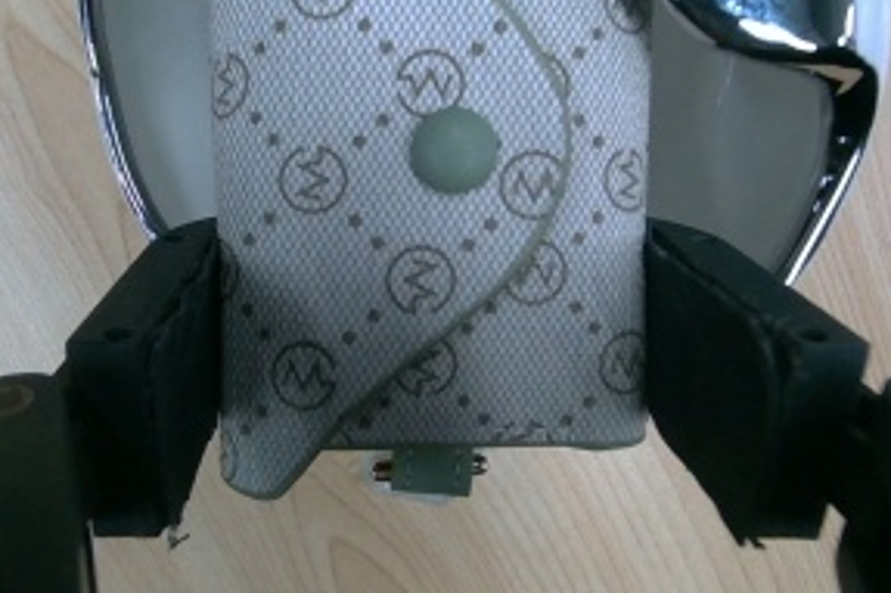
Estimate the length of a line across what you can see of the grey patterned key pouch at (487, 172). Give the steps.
Real span ≈ 5.3 cm
Opposite edges: (218, 172), (644, 172)
Span in pixels = 644 - 218 = 426 px
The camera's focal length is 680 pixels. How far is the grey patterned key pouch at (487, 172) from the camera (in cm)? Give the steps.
Distance from the camera = focal length · real span / span in pixels = 680 · 5.3 / 426 = 8.5 cm
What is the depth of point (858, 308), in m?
0.225
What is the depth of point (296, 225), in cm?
8.3
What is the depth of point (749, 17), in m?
0.082
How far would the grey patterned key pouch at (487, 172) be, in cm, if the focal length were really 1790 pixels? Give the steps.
Distance from the camera = focal length · real span / span in pixels = 1790 · 5.3 / 426 = 22.3 cm
